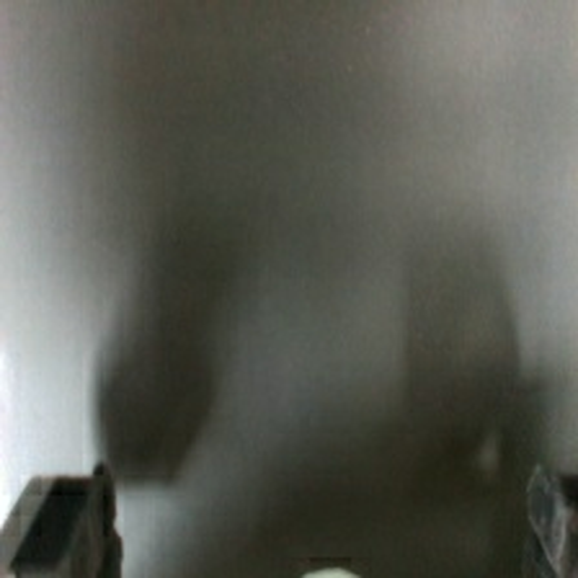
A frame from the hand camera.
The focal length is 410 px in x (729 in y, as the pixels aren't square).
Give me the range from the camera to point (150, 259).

0.082 m

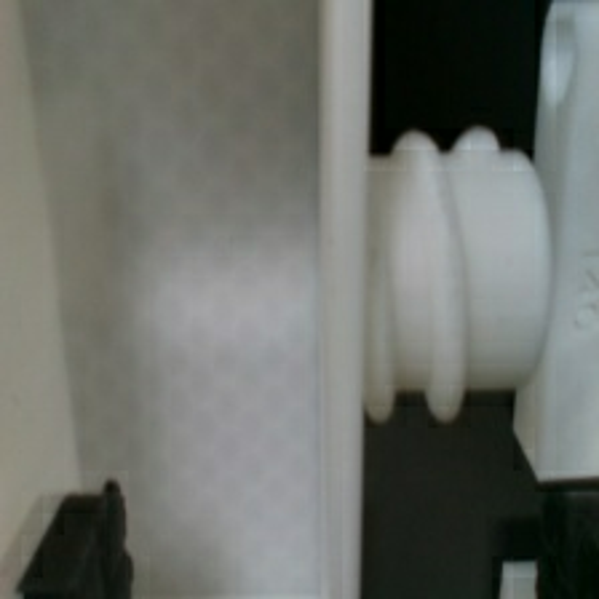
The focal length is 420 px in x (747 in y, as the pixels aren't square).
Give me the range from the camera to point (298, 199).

0.091 m

